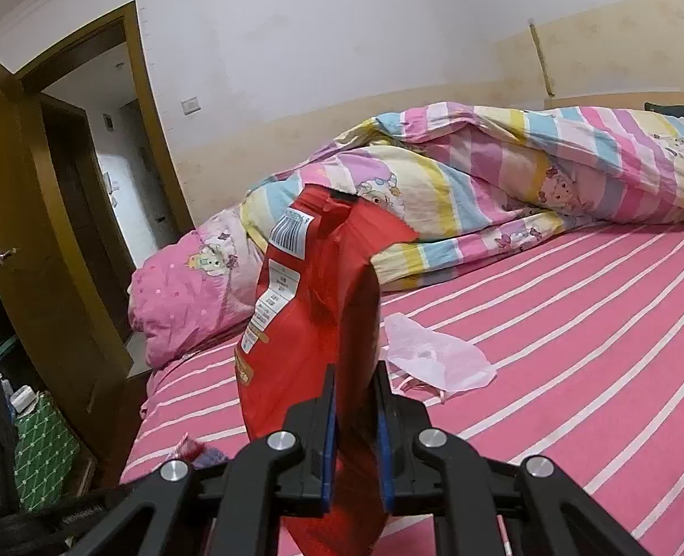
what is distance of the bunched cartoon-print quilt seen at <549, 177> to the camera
526 mm.
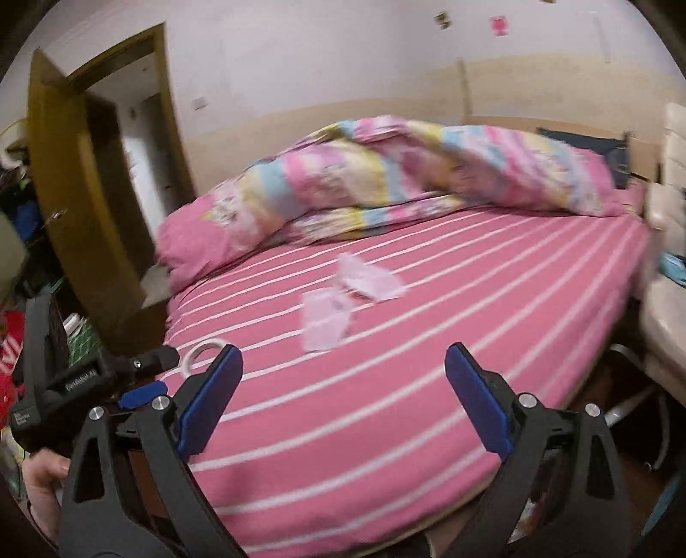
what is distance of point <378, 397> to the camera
270 mm.
